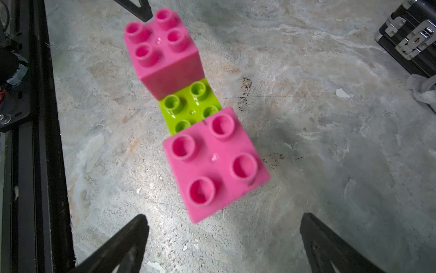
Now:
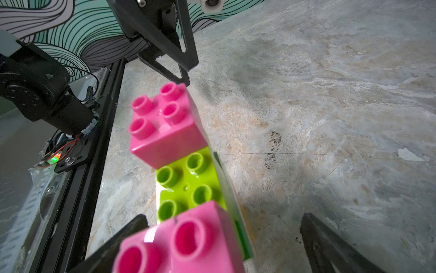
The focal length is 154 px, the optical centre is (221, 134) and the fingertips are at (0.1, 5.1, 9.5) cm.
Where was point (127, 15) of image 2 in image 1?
out of view
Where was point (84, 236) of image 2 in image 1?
[58, 192]
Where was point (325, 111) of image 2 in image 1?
[288, 58]
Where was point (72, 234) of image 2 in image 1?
[44, 192]
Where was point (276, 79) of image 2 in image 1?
[246, 23]
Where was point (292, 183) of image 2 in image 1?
[260, 121]
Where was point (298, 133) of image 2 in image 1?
[266, 79]
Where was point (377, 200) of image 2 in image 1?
[318, 126]
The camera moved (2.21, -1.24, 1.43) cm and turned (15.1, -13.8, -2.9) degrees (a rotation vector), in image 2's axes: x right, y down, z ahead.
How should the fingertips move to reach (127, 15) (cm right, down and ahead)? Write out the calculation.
Match in image 1: out of view, so can't triangulate
Depth by eye ≈ 13.2 cm
Right of the camera ≈ -8.2 cm
Down from the camera ≈ -9.6 cm
From the fingertips = (right, down, depth) - fingertips = (-8.2, -9.6, 13.2) - (0.1, 5.1, 9.5) = (-8.3, -14.7, 3.7) cm
Would the fingertips close on that exact spot? no
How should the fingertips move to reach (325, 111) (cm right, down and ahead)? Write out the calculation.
Match in image 1: (288, 58)
Lens distortion: small, but non-square pixels can throw off triangulation
Depth by eye ≈ 22.4 cm
Right of the camera = (x - centre x) * depth / focal length = (325 - 221) * 22.4 / 154 = 15.1 cm
Down from the camera = (y - centre y) * depth / focal length = (111 - 134) * 22.4 / 154 = -3.3 cm
From the fingertips = (right, down, depth) - fingertips = (15.1, -3.3, 22.4) - (0.1, 5.1, 9.5) = (15.0, -8.4, 12.9) cm
Would the fingertips close on that exact spot? no
